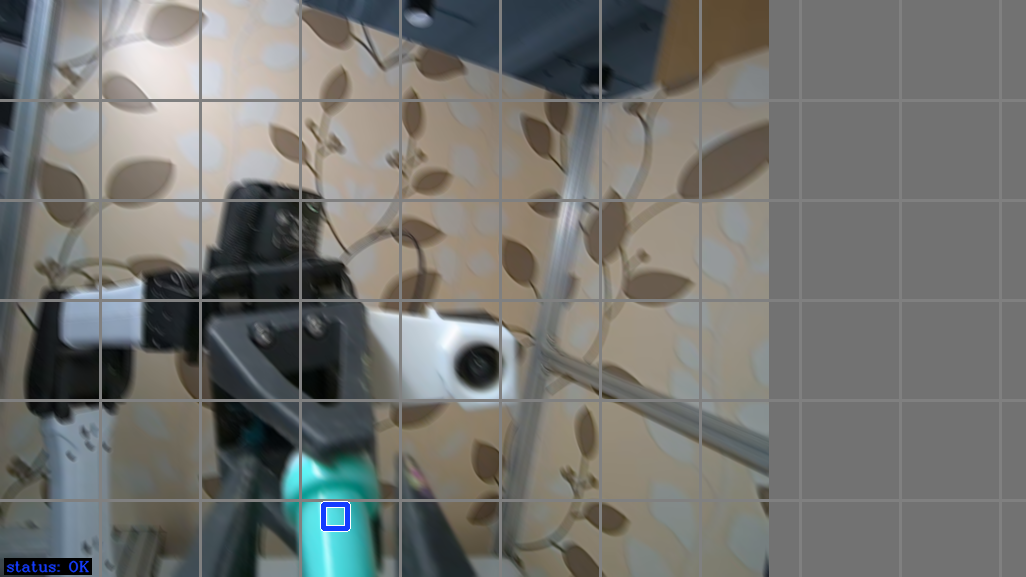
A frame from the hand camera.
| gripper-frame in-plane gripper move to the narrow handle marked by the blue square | right by 0.1 cm, down by 0.9 cm |
